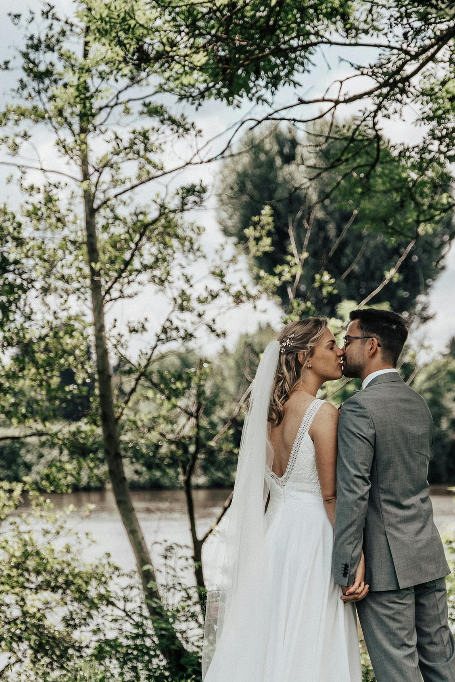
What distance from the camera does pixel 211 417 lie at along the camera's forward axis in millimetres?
9377

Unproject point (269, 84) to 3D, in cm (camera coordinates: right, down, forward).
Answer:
(34, -205, 635)

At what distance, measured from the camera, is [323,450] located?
3.83 m

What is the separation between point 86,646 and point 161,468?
2.11 m

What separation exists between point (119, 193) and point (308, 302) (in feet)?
7.70

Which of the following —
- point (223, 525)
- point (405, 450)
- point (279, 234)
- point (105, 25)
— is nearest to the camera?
point (405, 450)

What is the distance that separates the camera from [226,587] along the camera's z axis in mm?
3974

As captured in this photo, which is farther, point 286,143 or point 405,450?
point 286,143

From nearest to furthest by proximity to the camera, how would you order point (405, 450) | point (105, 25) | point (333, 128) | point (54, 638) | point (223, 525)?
point (405, 450)
point (223, 525)
point (105, 25)
point (54, 638)
point (333, 128)

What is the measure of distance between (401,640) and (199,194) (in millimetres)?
5572

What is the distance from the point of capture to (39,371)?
8.77 metres

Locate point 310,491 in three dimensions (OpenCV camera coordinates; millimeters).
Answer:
(412, 742, 3902)

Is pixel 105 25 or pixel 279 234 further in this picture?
pixel 279 234

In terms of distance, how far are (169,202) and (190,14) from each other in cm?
276

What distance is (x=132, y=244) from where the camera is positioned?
867cm

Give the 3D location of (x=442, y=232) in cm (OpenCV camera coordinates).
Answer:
(846, -428, 3108)

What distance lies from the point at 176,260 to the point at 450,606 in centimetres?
469

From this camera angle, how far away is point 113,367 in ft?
30.8

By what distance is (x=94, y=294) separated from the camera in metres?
8.76

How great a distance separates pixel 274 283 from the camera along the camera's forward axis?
872 centimetres

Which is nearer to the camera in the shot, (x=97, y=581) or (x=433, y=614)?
(x=433, y=614)

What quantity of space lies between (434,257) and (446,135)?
25.5 metres

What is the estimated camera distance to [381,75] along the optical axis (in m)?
6.10
